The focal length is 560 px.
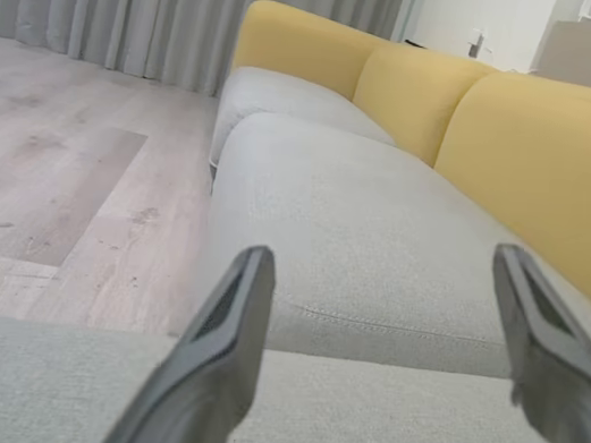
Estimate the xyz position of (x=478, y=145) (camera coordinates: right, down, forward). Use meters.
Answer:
(0.476, -0.201, 1.402)

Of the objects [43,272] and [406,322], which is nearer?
[406,322]

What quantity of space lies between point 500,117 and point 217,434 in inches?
54.50

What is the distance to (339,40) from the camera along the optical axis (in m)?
2.675

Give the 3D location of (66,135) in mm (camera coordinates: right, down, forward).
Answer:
(-769, -295, 2002)

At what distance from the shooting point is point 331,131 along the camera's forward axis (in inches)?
56.32

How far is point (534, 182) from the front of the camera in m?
1.108

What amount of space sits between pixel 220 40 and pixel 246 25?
79.1cm

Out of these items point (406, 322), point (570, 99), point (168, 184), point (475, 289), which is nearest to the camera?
point (406, 322)

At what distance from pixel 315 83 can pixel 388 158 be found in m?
1.519

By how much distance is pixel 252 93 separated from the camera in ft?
6.221

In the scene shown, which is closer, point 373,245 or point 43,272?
point 373,245

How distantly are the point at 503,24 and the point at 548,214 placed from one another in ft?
4.263

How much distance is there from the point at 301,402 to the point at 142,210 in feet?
4.242

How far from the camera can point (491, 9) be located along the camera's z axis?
2174mm

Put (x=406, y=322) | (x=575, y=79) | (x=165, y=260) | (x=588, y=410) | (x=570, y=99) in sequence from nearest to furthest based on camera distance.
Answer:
(x=588, y=410) → (x=406, y=322) → (x=570, y=99) → (x=165, y=260) → (x=575, y=79)

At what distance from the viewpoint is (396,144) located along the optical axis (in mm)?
1931

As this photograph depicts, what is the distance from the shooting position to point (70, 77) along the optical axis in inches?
114.89

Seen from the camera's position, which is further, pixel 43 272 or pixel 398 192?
pixel 43 272

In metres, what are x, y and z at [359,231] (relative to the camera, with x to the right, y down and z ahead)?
(0.085, 0.013, 0.741)

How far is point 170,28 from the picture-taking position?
3427 millimetres

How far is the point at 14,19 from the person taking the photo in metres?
3.344

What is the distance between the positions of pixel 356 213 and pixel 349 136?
2.265 feet
